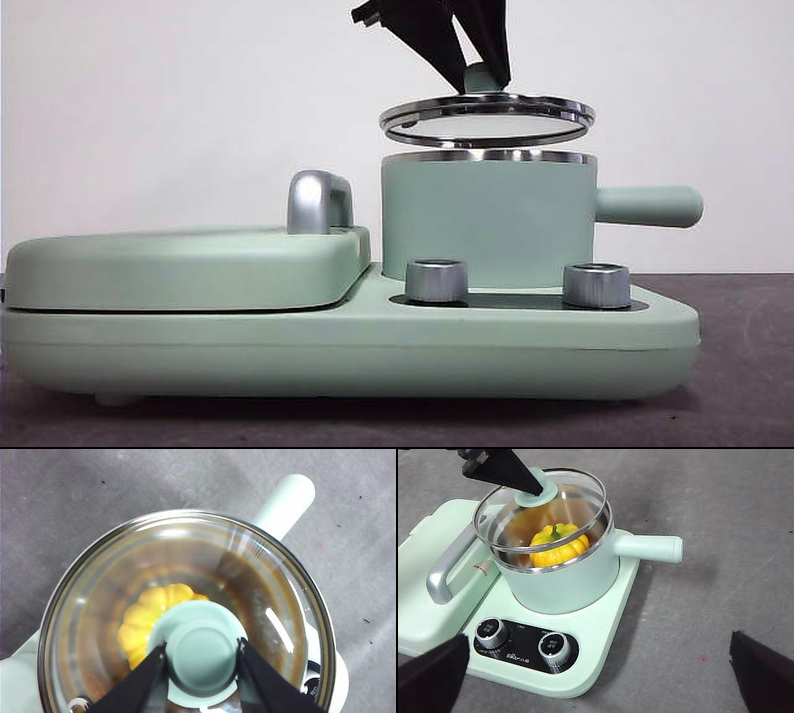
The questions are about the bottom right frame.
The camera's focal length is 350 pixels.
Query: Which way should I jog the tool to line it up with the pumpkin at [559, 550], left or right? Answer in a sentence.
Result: The pumpkin at [559, 550] is positioned to the gripper's left.
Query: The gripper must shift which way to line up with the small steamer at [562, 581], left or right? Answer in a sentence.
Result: In this image, the small steamer at [562, 581] sits on the gripper's left.
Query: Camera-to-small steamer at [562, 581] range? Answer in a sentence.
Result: From the viewpoint of this photo, the small steamer at [562, 581] is 399mm away.
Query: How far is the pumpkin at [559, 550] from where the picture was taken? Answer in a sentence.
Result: The pumpkin at [559, 550] has a depth from the camera of 392mm.
